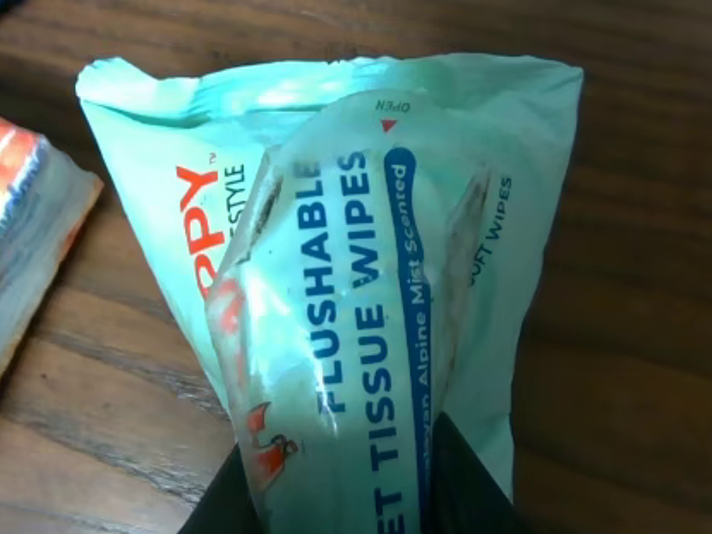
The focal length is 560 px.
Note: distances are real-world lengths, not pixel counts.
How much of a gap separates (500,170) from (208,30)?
0.073 m

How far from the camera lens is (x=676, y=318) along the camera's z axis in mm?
113

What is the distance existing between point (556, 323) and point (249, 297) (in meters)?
0.068

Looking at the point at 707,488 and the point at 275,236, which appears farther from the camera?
the point at 707,488

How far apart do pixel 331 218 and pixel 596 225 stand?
0.069 m

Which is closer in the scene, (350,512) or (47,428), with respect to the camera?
(350,512)

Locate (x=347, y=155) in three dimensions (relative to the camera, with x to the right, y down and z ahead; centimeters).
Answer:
(-0.1, -1.5, 7.3)

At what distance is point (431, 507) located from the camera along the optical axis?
0.067 m

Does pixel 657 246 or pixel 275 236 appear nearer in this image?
pixel 275 236

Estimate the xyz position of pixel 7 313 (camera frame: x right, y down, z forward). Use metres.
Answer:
(-0.063, 0.008, 0.098)

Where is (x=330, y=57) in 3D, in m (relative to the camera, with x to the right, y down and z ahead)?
(-0.006, -0.046, 0.121)

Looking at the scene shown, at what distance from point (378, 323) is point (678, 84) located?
0.096 m

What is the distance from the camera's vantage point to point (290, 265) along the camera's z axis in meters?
0.070

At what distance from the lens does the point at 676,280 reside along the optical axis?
114 millimetres

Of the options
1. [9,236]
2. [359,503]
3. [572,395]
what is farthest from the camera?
[572,395]

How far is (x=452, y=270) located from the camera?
8.2 cm

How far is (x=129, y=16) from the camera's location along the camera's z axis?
0.400 feet

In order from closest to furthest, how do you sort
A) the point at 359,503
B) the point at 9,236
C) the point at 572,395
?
the point at 359,503, the point at 9,236, the point at 572,395

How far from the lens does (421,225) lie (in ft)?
0.246

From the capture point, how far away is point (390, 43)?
122 mm

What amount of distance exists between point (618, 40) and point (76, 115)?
0.391 ft

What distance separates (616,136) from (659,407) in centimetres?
5.6

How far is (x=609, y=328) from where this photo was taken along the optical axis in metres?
0.113
